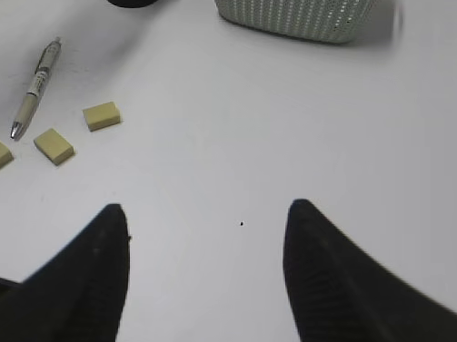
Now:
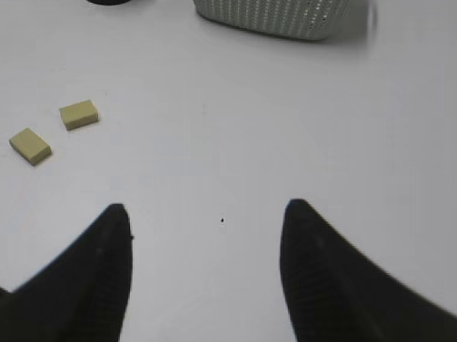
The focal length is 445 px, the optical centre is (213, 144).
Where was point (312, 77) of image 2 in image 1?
[335, 80]
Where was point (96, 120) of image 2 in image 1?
[119, 121]
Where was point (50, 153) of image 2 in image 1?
[73, 154]
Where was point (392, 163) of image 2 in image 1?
[416, 170]
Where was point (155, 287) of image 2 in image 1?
[173, 289]
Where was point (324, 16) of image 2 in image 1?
[349, 19]
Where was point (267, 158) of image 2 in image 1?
[288, 162]
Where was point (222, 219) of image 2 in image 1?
[241, 223]
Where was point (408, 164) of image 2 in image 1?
[433, 171]
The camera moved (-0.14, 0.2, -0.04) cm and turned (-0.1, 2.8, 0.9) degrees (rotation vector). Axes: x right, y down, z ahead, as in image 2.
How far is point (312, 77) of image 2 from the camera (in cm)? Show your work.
In image 1: (335, 80)
Lens distortion: small
Without the rotation = (335, 80) rotated by (0.1, -2.8, -0.9) degrees = (311, 78)
Disparity in x = 311 − 312 = -1 px, too small to triangulate
Estimated depth ≈ 47.7 cm
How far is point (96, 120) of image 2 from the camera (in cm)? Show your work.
In image 1: (119, 121)
Lens distortion: small
Without the rotation = (119, 121) rotated by (0.1, -2.8, -0.9) degrees = (96, 122)
Disparity in y = 122 − 120 = 2 px, too small to triangulate
Estimated depth ≈ 42.3 cm
